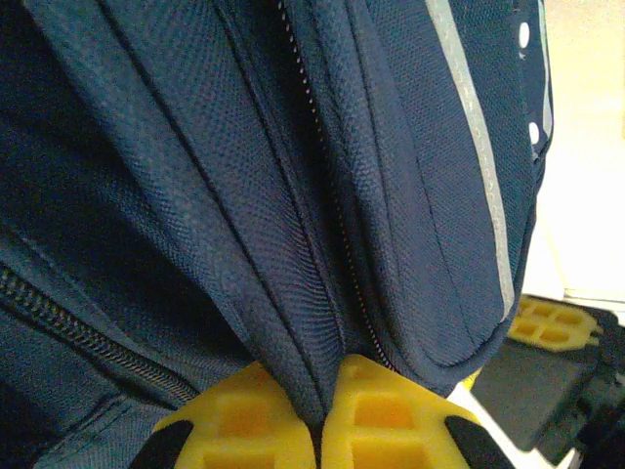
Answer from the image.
Input: If you measured straight from the spot at (x=413, y=336) to the spot at (x=271, y=243) with a ruler, what would you get? Use cm. Leave out the unit.
Output: 4.3
Input: If you measured straight from the spot at (x=441, y=201) to the spot at (x=279, y=331) with a ruler, what would you get? Use cm. Leave out the unit.
Output: 5.4
Input: If you measured straight from the spot at (x=369, y=318) to the spot at (x=590, y=287) with a ruler, what would you get? Use cm. Leave out the unit.
Output: 82.3
Input: Is the spot at (x=279, y=331) nearer to the point the photo was taken from than the spot at (x=369, y=318)? Return a boolean.
Output: True
Input: I'd like the distance from the camera to the spot at (x=441, y=201). Use cm. Leave out the unit.
Output: 9.6
Input: How far is the spot at (x=326, y=232) from me, looking through this camera? Use cm. Leave out the unit.
Output: 7.9
Input: the spot at (x=271, y=243) vs the spot at (x=413, y=336), which is further away
Output: spot at (x=413, y=336)
Input: Please report the distance between the lens and the spot at (x=590, y=287). Use cm. Leave out the unit.
Output: 72.4
